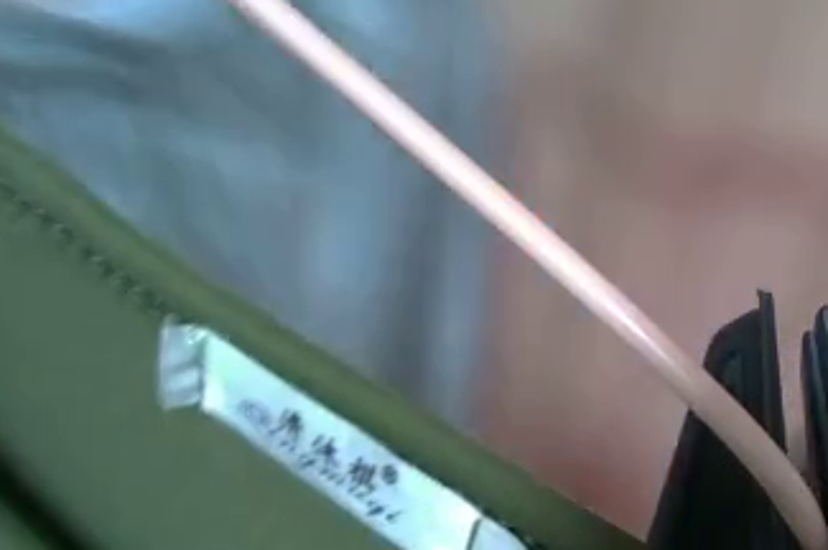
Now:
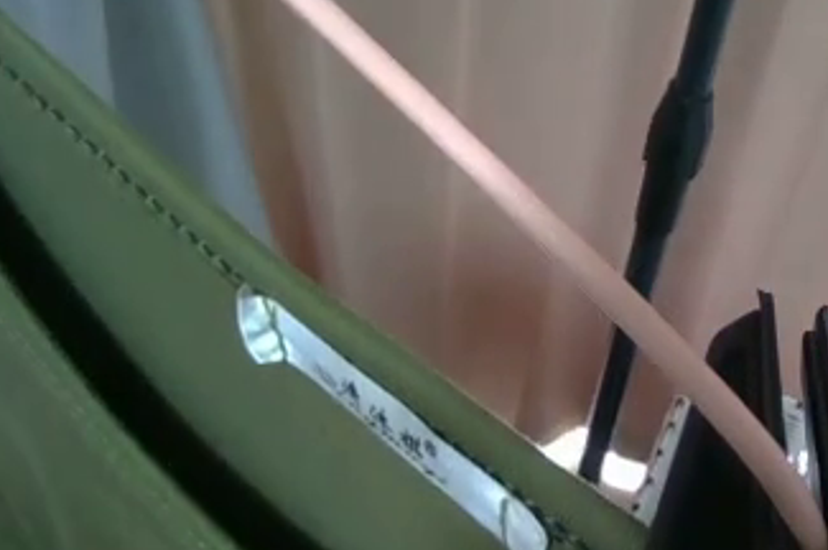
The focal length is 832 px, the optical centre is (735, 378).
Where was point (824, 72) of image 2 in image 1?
out of view
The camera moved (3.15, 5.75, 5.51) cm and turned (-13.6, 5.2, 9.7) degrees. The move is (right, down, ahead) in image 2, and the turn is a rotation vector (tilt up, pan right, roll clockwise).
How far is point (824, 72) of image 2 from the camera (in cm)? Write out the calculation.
Same point in image 1: out of view, so can't triangulate
Depth ≈ 72.8 cm
